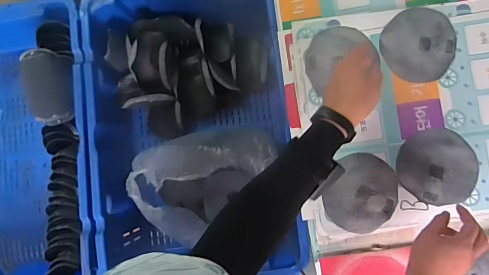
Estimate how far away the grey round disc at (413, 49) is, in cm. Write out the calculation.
Edge pixels: (379, 45), (456, 45)
True span ≈ 15.5 cm
Apparent span = 456 - 379 = 77 px
Focal length ≈ 350 px
Depth = focal length · true span / apparent span = 350 · 15.5 / 77 = 70.5 cm
